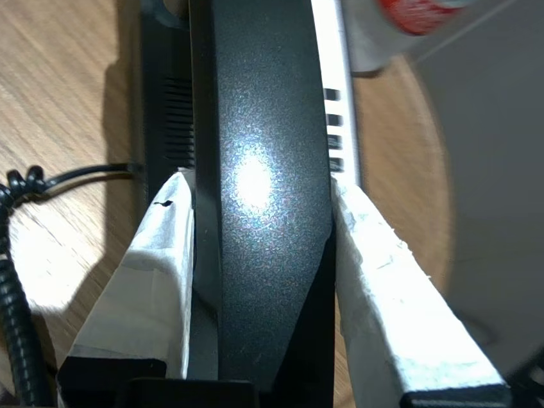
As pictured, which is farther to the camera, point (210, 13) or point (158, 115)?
point (158, 115)

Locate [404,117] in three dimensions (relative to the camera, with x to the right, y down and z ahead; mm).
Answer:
(118, -79, 394)

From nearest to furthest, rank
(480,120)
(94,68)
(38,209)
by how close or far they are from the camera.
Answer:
(38,209) → (94,68) → (480,120)

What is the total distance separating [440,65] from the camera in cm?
106.4

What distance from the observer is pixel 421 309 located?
2.73 inches

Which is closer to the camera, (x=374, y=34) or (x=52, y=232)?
(x=52, y=232)

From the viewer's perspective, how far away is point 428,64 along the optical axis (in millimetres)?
1081

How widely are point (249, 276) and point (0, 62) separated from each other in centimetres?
22.7

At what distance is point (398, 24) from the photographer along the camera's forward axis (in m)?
0.315

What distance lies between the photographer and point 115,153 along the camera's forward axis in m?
0.248

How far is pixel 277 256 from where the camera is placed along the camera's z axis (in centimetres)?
8.8

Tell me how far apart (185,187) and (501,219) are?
107.1 cm

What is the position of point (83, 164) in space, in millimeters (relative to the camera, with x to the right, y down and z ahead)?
(-112, -23, 236)

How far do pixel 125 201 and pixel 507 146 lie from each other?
956mm

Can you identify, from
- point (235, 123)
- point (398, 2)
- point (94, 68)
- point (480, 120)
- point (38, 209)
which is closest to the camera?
point (235, 123)

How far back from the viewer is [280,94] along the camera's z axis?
0.095 meters

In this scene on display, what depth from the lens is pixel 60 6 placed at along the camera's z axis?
25.1 centimetres

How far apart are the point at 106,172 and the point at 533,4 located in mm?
961

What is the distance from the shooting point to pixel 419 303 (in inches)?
2.79

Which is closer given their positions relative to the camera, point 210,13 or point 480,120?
point 210,13

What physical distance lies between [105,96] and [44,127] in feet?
0.143

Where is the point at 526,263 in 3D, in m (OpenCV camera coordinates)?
(0.560, 0.132, 0.994)

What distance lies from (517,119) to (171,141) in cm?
93.9
